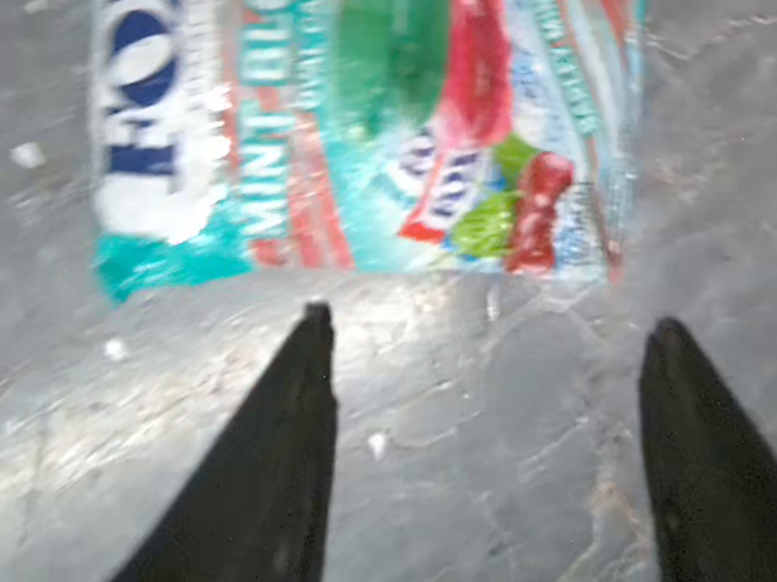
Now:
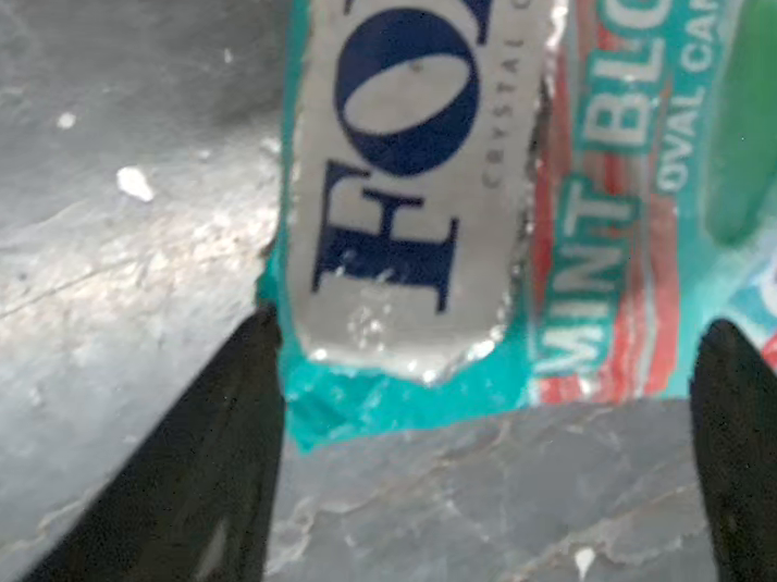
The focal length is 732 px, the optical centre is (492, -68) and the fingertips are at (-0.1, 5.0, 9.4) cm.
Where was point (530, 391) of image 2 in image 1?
[244, 250]
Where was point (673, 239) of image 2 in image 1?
[318, 141]
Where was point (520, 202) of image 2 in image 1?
[213, 120]
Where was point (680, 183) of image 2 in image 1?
[315, 102]
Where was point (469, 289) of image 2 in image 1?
[188, 177]
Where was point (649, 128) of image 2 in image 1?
[287, 69]
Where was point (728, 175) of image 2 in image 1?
[346, 96]
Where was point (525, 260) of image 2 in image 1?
[221, 157]
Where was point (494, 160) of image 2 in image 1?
[192, 94]
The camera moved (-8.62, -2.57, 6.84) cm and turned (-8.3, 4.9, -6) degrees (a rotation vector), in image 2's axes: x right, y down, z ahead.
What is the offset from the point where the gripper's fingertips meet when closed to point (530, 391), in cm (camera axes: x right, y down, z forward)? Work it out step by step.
In image 1: (244, 250)
Lens distortion: small
Without the rotation = (244, 250) rotated by (8.3, -4.9, 6) degrees = (160, 109)
Shift in x = 160 - 530 = -370 px
Pixels from centre = 160 - 492 = -332 px
Depth = (focal length * move right - pixels from centre * move ahead) / shift = (732 * (-8.62) - (-332) * 6.84) / (-370) = (-6309.84 - (-2270.88)) / (-370) = -4038.96 / (-370) = 10.9 cm
Right of the camera ≈ 0.6 cm
Down from the camera ≈ 6.4 cm
Offset = (right, down, depth) - fingertips = (0.6, 6.4, 10.9) - (-0.1, 5.0, 9.4) = (0.7, 1.4, 1.5) cm
Between the fingers? no
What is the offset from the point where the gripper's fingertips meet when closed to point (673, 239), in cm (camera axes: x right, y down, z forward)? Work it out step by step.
In image 1: (318, 141)
Lens distortion: small
Without the rotation = (318, 141) rotated by (8.3, -4.9, 6) degrees = (241, 12)
Shift in x = 241 - 673 = -432 px
Pixels from centre = 241 - 492 = -251 px
Depth = (focal length * move right - pixels from centre * move ahead) / shift = (732 * (-8.62) - (-251) * 6.84) / (-432) = (-6309.84 - (-1716.84)) / (-432) = -4593 / (-432) = 10.6 cm
Right of the camera ≈ 2.6 cm
Down from the camera ≈ 4.2 cm
Offset = (right, down, depth) - fingertips = (2.6, 4.2, 10.6) - (-0.1, 5.0, 9.4) = (2.7, -0.8, 1.2) cm
Between the fingers? maybe
